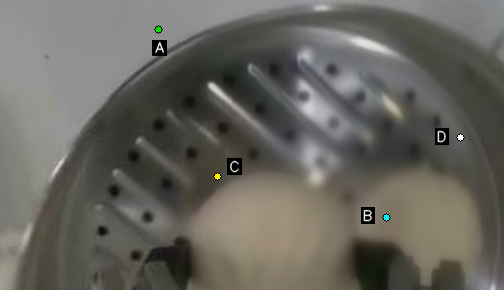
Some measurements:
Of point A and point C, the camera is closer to point C.
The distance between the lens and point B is 0.31 meters.
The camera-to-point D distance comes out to 0.33 meters.
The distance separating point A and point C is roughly 0.17 meters.
